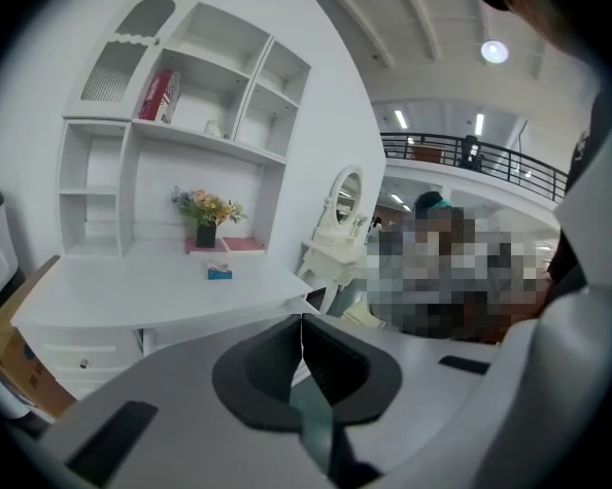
The z-distance from the camera to the spot at 353,226 is 6.2 ft.
The spot at 246,137 has a depth from the camera of 2.5 ft.
Along the camera's viewing axis, the spot at 219,211 is 1.9 ft out.
The spot at 290,352 is at a depth of 0.3 ft.
Of the spot at 369,172 and the spot at 337,147, the lower depth value goes to the spot at 337,147.
